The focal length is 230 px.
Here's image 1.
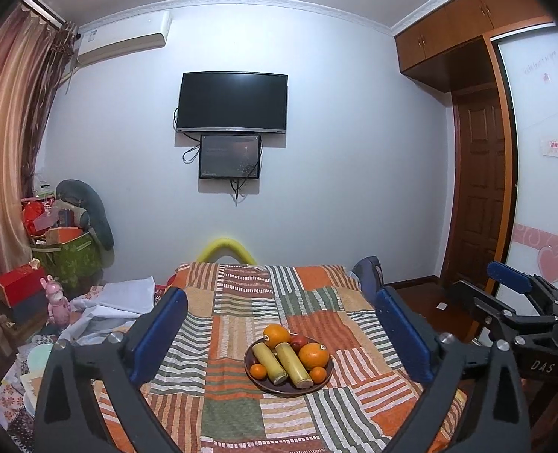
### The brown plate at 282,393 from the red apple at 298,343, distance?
Straight-line distance, the brown plate at 282,393 to the red apple at 298,343: 13.7 centimeters.

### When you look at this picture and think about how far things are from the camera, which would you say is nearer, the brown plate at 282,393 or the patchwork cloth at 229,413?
Of the brown plate at 282,393 and the patchwork cloth at 229,413, the camera is closer to the patchwork cloth.

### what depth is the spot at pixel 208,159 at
The camera is separated from the spot at pixel 208,159 by 137.7 centimeters.

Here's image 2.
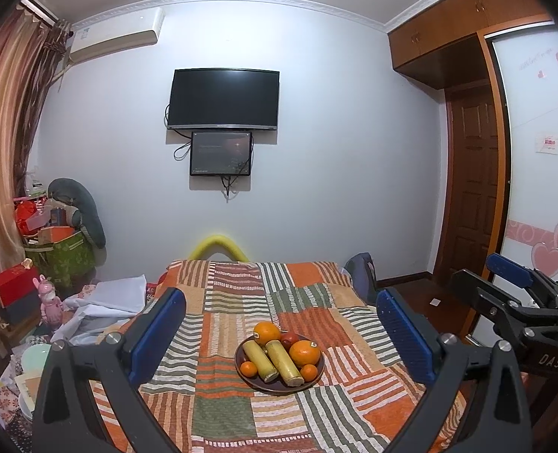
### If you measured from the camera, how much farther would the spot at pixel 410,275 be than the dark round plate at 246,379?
The depth of the spot at pixel 410,275 exceeds that of the dark round plate at 246,379 by 168.8 centimeters.

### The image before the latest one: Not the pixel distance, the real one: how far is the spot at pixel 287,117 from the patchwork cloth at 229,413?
The distance from the spot at pixel 287,117 to the patchwork cloth at 229,413 is 161.8 centimeters.

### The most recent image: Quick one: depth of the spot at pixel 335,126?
The z-distance from the camera to the spot at pixel 335,126 is 157.8 centimeters.

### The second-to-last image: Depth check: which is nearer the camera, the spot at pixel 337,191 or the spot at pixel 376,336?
Of the two, the spot at pixel 337,191 and the spot at pixel 376,336, the one nearest the camera is the spot at pixel 376,336.

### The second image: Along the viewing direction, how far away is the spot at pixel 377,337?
The z-distance from the camera to the spot at pixel 377,337 is 53.2 centimeters.

